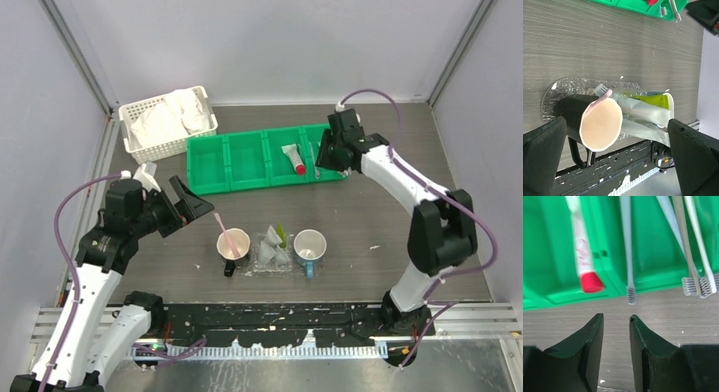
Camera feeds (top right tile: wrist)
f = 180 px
[request] how far is the white toothpaste tube at (642,112) away from the gripper tips
[reply] 0.176 m
